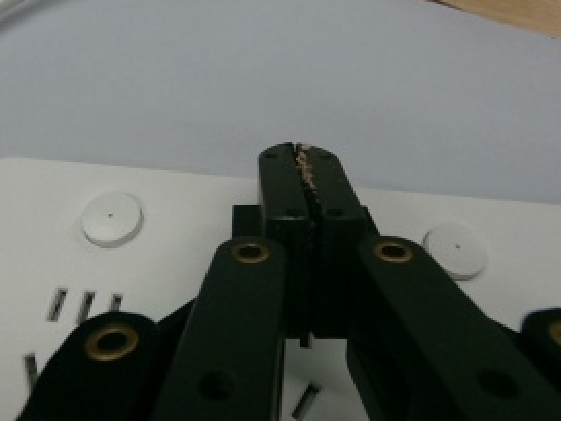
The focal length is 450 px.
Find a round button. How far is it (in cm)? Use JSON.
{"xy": [114, 212], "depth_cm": 11.1}
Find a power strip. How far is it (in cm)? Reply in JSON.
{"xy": [56, 241], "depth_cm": 10.8}
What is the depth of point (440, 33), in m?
0.21
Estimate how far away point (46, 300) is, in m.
0.10
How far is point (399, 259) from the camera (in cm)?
7.0
